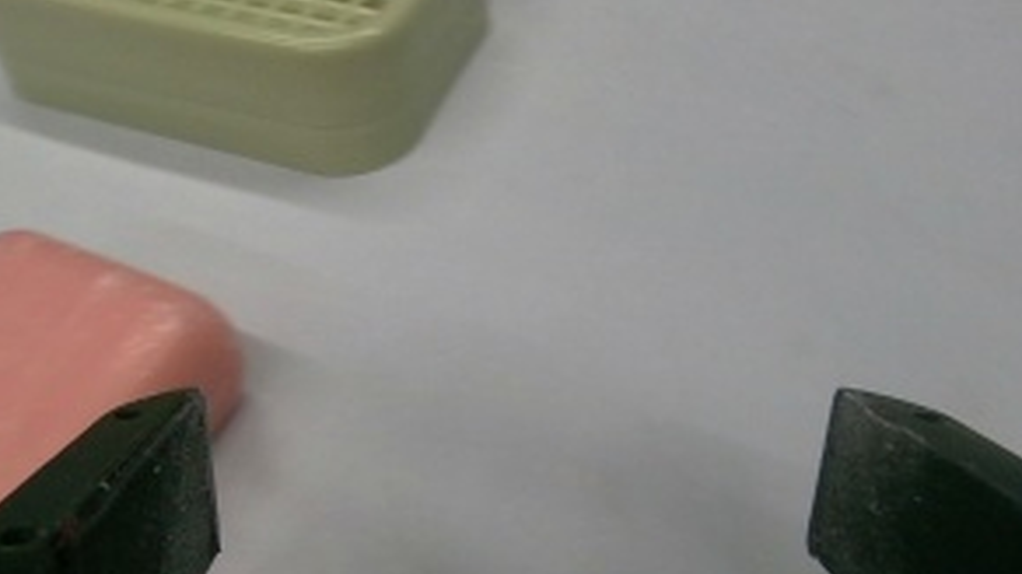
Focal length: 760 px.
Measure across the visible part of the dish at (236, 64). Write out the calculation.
Actual size ≈ 11.7 cm
Edge pixels: (12, 78), (456, 78)
Size in pixels = 456 − 12 = 444 px
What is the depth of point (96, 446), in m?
0.079
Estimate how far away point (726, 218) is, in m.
0.174
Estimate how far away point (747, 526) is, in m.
0.134
